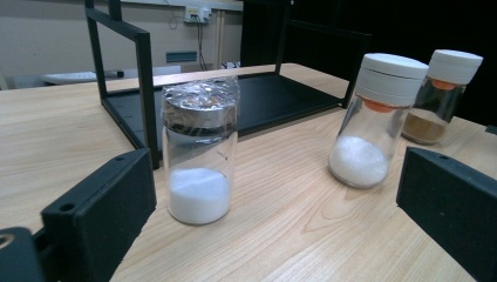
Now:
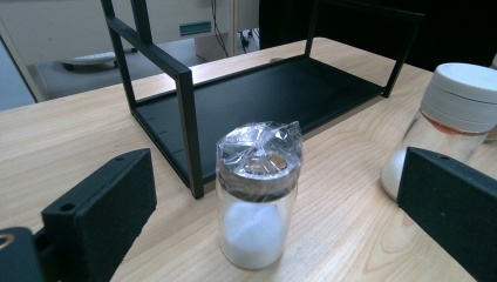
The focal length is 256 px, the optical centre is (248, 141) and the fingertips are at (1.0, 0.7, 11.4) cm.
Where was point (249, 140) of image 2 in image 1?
[193, 89]
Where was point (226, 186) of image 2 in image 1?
[167, 121]
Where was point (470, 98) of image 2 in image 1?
[391, 73]
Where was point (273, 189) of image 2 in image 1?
[208, 122]
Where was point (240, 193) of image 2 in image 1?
[178, 125]
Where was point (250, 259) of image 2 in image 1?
[193, 213]
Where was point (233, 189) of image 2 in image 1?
[172, 122]
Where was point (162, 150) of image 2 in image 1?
[125, 131]
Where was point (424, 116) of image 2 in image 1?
[360, 97]
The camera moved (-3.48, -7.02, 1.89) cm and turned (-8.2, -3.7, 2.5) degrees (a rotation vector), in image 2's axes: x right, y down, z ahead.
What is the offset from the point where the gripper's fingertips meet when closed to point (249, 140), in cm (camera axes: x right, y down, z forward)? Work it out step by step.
Match in image 1: (193, 89)
Lens distortion: small
Without the rotation = (193, 89) rotated by (8.2, 3.7, -2.5) degrees = (205, 53)
Disparity in y = 53 - 140 = -87 px
Pixels from centre = 53 - 141 = -88 px
Depth = (focal length * move down - pixels from centre * move ahead) / disparity = (256 * (-7.02) - (-88) * 1.89) / (-87) = (-1797.12 - (-166.32)) / (-87) = -1630.8 / (-87) = 18.7 cm
Right of the camera = (x - centre x) * depth / focal length = (249 - 248) * 18.7 / 256 = 0.1 cm
Down from the camera = (y - centre y) * depth / focal length = (140 - 141) * 18.7 / 256 = -0.1 cm
Offset = (right, down, depth) - fingertips = (0.1, -0.1, 18.7) - (1.0, 0.7, 11.4) = (-0.9, -0.8, 7.3) cm
Is that point where the fingertips would close? no
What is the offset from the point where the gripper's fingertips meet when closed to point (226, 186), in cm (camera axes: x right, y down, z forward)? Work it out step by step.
Match in image 1: (167, 121)
Lens distortion: small
Without the rotation = (167, 121) rotated by (8.2, 3.7, -2.5) degrees = (182, 87)
Disparity in y = 87 - 186 = -99 px
Pixels from centre = 87 - 141 = -54 px
Depth = (focal length * move down - pixels from centre * move ahead) / disparity = (256 * (-7.02) - (-54) * 1.89) / (-99) = (-1797.12 - (-102.06)) / (-99) = -1695.06 / (-99) = 17.1 cm
Right of the camera = (x - centre x) * depth / focal length = (226 - 248) * 17.1 / 256 = -1.5 cm
Down from the camera = (y - centre y) * depth / focal length = (186 - 141) * 17.1 / 256 = 3.0 cm
Offset = (right, down, depth) - fingertips = (-1.5, 3.0, 17.1) - (1.0, 0.7, 11.4) = (-2.5, 2.3, 5.7) cm
Is that point where the fingertips would close? no
